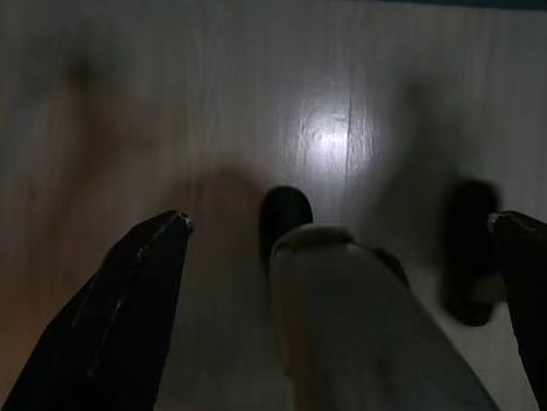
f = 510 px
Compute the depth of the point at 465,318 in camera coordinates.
0.673 m

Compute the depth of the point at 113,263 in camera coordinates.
0.087 m

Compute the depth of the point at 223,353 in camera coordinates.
0.668 m

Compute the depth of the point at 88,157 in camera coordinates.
0.633 m

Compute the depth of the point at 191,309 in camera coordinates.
0.660 m

